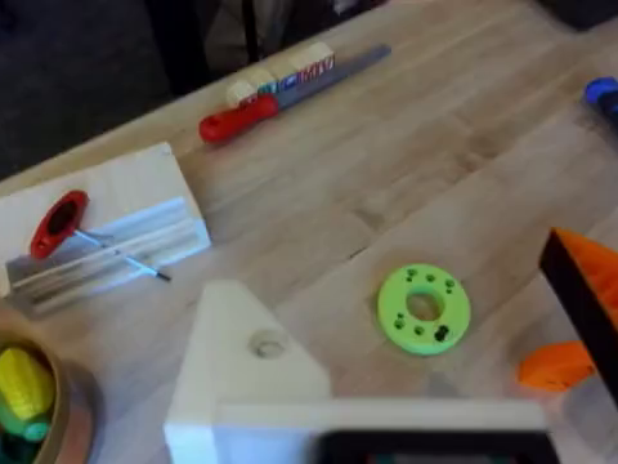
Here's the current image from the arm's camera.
Range to the spot at pixel (x=487, y=196)? Don't use digits.
Fifty-seven centimetres
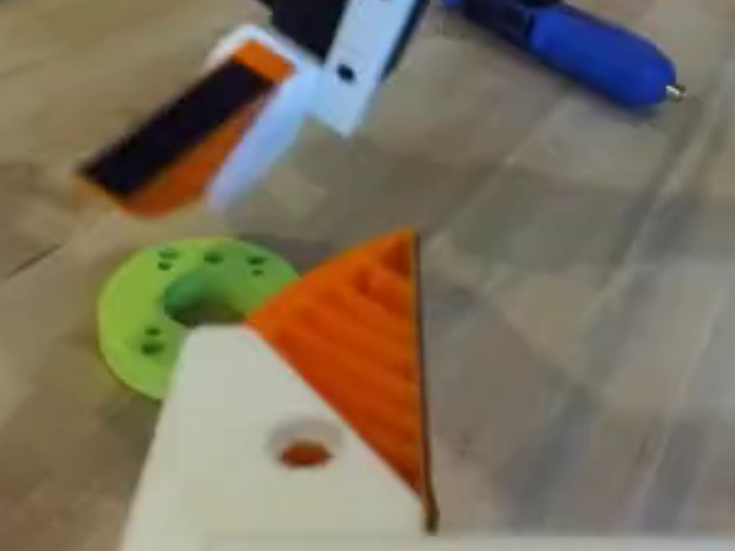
Range to the spot at pixel (x=421, y=232)? Don't use digits.
Forty-seven centimetres
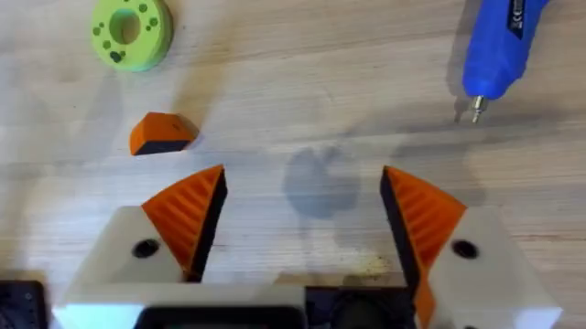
Range to the spot at pixel (x=393, y=68)? Don't use digits.
Thirty-three centimetres
